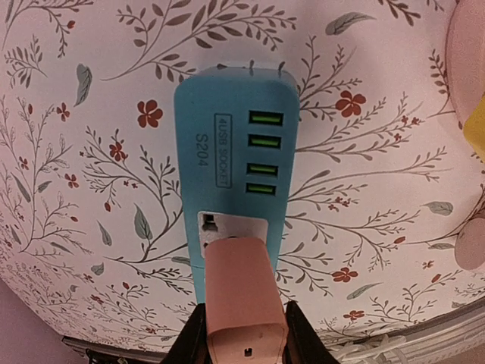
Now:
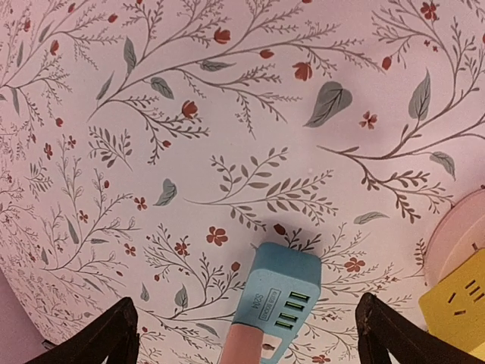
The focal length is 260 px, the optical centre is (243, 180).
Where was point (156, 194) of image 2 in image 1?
[74, 90]
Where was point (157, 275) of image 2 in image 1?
[106, 203]
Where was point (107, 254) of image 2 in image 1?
[55, 199]
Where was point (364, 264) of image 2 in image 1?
[364, 100]
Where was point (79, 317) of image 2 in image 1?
[69, 294]
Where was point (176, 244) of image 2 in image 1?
[110, 147]
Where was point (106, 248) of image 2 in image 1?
[52, 191]
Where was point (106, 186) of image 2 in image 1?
[30, 112]
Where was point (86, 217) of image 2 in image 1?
[25, 162]
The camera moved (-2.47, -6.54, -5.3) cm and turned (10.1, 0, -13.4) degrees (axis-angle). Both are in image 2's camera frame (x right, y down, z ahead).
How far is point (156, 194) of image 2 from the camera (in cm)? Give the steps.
In image 1: (74, 90)
Lens distortion: too large to triangulate
Depth ≈ 19.3 cm
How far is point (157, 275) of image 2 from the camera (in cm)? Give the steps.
In image 1: (106, 203)
Lens distortion: too large to triangulate
Depth ≈ 22.0 cm
